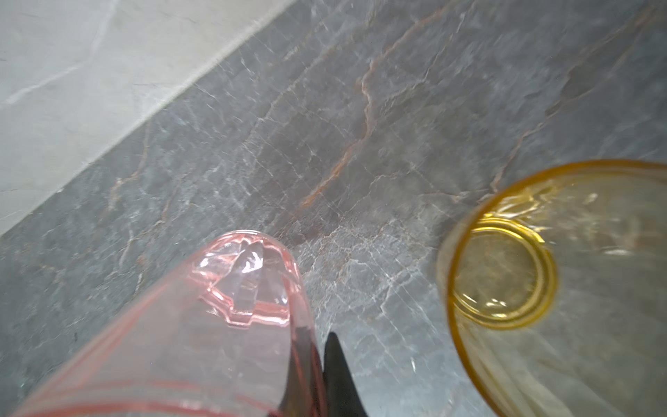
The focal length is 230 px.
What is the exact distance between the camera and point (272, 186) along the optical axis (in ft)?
0.673

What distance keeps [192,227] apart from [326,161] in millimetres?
144

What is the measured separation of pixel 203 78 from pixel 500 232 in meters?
0.291

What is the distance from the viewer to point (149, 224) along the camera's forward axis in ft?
0.807

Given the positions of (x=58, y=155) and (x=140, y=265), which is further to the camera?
(x=58, y=155)

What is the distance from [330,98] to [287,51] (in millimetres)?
64

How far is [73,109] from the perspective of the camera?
24.7cm

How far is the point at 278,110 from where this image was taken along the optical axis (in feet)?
0.692

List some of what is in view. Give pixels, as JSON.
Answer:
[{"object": "pink glass", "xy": [181, 343]}]

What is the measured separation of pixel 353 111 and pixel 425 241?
10.9 cm

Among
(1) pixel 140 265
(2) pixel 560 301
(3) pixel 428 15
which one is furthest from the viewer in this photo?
(1) pixel 140 265

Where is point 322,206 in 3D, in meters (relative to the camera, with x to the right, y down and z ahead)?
(0.003, -0.002, 0.189)

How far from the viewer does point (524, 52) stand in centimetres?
15.6

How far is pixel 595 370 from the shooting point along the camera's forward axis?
0.429ft

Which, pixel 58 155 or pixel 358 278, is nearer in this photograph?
pixel 358 278

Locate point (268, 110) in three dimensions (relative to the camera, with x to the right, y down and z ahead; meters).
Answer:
(-0.046, -0.085, 0.214)

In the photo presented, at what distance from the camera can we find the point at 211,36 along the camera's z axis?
237 mm

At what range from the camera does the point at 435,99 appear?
0.170m
